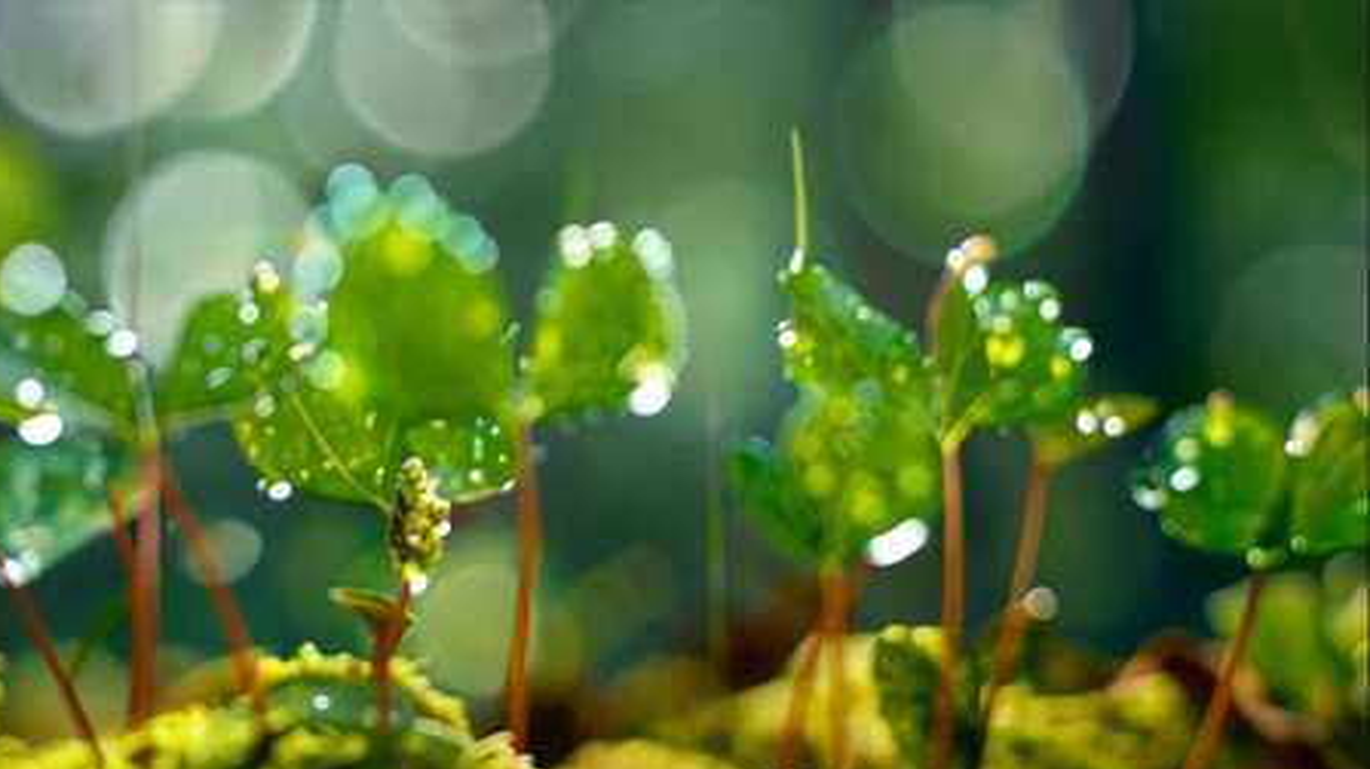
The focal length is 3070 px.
### If I'm looking through this camera, how far away is the plant stem located at (948,654)? [mm] Tell me briefly.
I'd estimate 207 mm.

### What's the straight distance from the spot at pixel (1206,464) over to the green sprout located at (841,464)? [mm] Tell me briefly.
About 24 mm.

### From the heart-shaped leaf located at (412,301), how far is the plant stem located at (948,654)? [mm] Tell me briefly.
That's roughly 52 mm.

### What distance separates the thin stalk located at (1006,644) from the small curled sprout located at (418,522)? [mm] Tell me briefly.
It comes to 59 mm.

